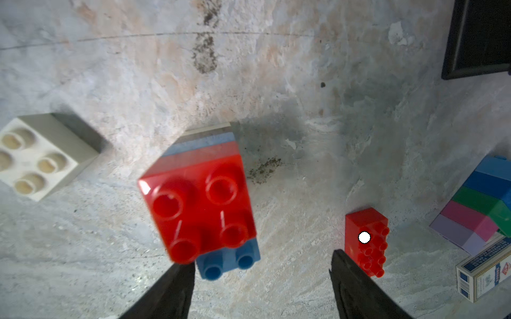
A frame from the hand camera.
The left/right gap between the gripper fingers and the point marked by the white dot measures 93 millimetres to the right.
